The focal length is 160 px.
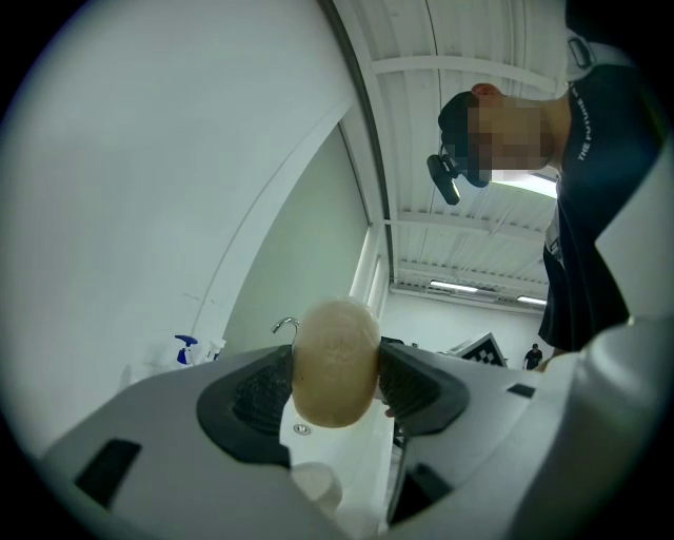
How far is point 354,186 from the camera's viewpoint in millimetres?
1545

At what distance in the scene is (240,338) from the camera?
0.623 meters

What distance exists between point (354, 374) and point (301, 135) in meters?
0.778

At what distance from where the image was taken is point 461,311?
3.995 metres

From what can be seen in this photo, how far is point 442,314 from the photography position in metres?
4.146

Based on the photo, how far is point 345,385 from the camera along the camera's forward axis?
7.8 cm

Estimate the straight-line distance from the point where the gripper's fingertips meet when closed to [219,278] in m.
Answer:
0.409

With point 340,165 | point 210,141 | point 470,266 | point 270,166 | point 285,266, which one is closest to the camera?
point 210,141

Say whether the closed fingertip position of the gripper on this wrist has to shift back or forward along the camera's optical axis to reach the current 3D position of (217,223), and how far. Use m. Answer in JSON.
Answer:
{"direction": "forward", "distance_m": 0.230}

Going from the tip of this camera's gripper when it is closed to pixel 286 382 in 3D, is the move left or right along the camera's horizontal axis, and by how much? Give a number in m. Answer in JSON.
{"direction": "left", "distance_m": 0.037}

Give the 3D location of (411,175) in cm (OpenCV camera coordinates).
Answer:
(88.7, -111.5, 163.4)

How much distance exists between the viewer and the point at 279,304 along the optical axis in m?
0.831

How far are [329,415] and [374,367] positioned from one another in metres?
0.040

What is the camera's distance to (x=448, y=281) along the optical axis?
3.490 meters

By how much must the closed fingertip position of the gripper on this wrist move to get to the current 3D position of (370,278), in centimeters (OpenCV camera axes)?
(43.0, 7.1, 192.9)

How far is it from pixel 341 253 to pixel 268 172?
109.9 cm

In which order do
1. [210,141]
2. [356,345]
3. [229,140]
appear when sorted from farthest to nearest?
1. [229,140]
2. [210,141]
3. [356,345]

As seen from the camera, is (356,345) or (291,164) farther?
(291,164)

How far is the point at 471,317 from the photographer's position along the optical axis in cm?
382.8

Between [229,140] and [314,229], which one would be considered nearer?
[229,140]

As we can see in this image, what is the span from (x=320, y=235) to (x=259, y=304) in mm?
631

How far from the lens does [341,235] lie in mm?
1437

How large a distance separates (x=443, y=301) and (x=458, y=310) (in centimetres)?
54.3

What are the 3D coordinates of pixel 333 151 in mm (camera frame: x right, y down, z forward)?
(-24, -908, 1062)

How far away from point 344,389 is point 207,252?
16.64 inches

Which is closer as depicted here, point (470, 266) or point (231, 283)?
point (231, 283)

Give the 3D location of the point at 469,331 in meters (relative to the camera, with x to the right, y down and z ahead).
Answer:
(3.882, 1.824, 3.700)
